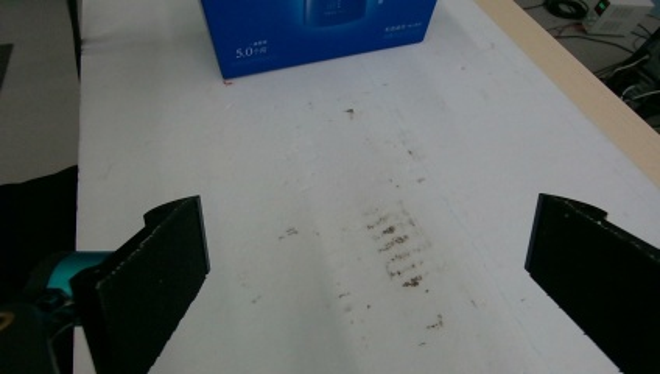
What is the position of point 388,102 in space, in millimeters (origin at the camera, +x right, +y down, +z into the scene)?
(62, -89, 352)

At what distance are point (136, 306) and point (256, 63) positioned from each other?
32.5 cm

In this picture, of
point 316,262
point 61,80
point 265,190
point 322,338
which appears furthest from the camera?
point 61,80

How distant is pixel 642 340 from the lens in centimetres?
6.3

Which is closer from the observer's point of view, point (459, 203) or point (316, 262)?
point (316, 262)

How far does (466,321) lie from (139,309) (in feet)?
0.774

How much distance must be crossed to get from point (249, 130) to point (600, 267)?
0.296 m

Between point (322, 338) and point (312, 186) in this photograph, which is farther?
point (312, 186)

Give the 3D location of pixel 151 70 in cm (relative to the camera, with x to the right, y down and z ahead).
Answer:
(-19.1, -12.6, 36.3)

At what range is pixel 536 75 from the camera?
385mm

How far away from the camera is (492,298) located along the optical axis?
0.253 m

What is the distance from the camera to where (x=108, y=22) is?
1.323 ft

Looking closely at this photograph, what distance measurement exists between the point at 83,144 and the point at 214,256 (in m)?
0.176

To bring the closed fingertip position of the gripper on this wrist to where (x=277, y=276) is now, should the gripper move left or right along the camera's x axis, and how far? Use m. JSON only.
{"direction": "left", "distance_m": 0.047}

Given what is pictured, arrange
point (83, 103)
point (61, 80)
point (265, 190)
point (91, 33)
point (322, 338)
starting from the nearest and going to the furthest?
point (322, 338), point (265, 190), point (83, 103), point (91, 33), point (61, 80)

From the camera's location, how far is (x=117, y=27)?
0.399 meters

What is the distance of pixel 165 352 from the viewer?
0.225 metres

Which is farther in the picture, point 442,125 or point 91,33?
point 91,33

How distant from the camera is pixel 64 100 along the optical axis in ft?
4.259

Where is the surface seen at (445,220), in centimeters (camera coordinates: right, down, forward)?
(9.9, 2.8, 28.5)

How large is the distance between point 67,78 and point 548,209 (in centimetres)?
175.0

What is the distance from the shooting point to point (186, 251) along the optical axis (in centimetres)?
8.3

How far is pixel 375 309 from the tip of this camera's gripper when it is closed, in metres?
0.157

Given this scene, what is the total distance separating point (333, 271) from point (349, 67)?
23.1 centimetres

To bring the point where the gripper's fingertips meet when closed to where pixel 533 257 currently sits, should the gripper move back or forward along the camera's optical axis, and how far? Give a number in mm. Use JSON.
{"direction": "back", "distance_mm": 23}

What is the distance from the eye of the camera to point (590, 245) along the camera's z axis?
7.3 cm

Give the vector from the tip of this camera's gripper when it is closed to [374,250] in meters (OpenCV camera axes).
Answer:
(0.027, 0.041, 0.156)
